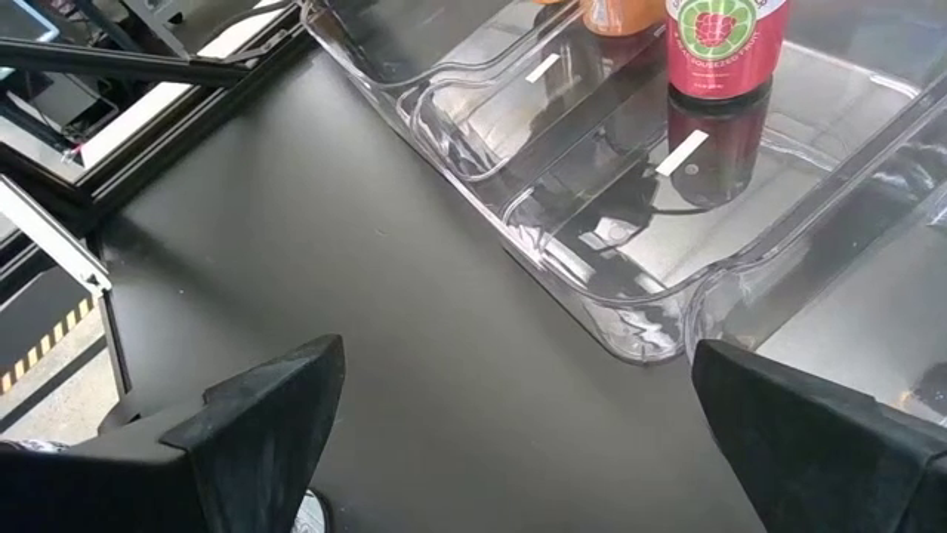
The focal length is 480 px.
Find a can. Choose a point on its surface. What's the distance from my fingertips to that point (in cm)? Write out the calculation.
Where the fingertips would meet: at (521, 351), depth ≈ 10.9 cm
Can: at (725, 31), depth ≈ 26.0 cm
Ahead = object depth − fingertip depth = 26.0 − 10.9 = 15.1 cm
Right of the fingertips ≈ 12.6 cm
Down from the fingertips ≈ -14.8 cm
Straight-line distance = √(ahead² + right² + down²) = √(15.1² + 12.6² + (-14.8)²) = 24.6 cm
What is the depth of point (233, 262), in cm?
41.0
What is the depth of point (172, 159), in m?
0.526
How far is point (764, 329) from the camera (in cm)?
23.8
